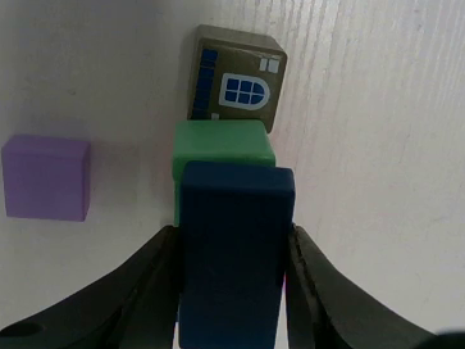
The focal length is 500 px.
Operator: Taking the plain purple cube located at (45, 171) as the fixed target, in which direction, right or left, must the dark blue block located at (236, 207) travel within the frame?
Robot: Left
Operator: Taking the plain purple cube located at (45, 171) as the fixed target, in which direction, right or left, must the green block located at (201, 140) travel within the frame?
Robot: Left
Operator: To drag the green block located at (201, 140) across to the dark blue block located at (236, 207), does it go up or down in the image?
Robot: Down
